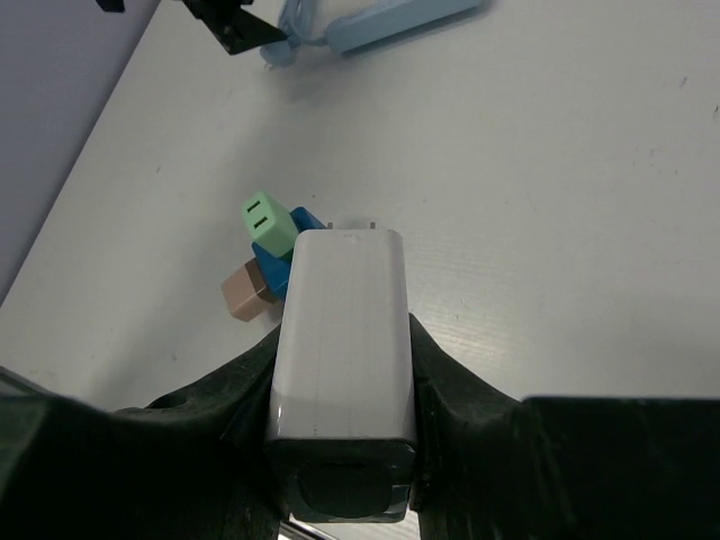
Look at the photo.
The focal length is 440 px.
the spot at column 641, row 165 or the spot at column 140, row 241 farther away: The spot at column 140, row 241.
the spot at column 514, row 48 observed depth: 16.6 in.
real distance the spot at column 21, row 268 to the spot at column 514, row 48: 29.5 in.
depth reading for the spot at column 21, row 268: 26.5 in.
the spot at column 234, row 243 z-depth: 19.3 in.
